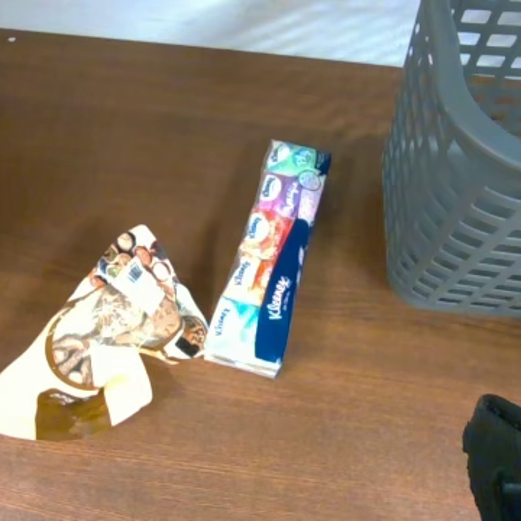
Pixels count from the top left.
Please work out how wide the brown-and-white packet at pixel <71, 388> is. Round it. That'd be about 12 centimetres.
From this vantage point, how far off is the brown-and-white packet at pixel <71, 388>? Round it. Somewhere near 42 centimetres.
What does the brown-and-white packet at pixel <71, 388> measure lengthwise? Round it. I'd guess 19 centimetres.
